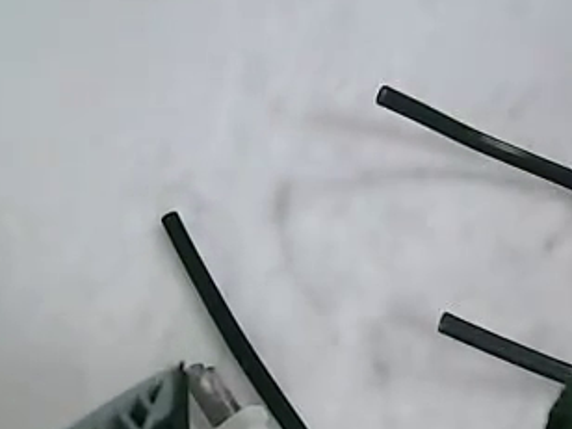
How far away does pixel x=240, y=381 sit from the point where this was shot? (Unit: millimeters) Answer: Estimated at 217 mm.
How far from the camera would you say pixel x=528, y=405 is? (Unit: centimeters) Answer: The depth is 21 cm.
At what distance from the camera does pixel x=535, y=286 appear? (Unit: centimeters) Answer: 23 cm.
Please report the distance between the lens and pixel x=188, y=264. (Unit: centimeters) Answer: Pixel x=188, y=264 sits about 23 cm away.
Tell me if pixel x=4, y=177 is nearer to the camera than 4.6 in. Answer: No.
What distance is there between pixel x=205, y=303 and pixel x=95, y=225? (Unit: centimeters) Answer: About 4 cm.
